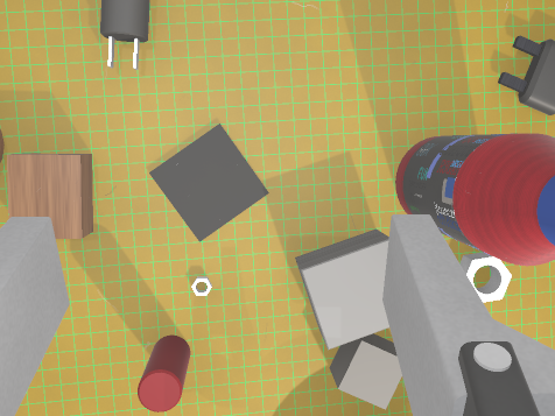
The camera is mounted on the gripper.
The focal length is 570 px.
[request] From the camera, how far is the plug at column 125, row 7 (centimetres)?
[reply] roughly 28.1 centimetres
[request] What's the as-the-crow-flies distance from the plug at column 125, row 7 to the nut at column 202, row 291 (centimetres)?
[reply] roughly 15.6 centimetres
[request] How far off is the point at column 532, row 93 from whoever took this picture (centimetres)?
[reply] roughly 31.2 centimetres
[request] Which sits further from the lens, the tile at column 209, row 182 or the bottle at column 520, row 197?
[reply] the tile
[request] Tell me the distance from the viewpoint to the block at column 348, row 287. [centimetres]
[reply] roughly 29.7 centimetres
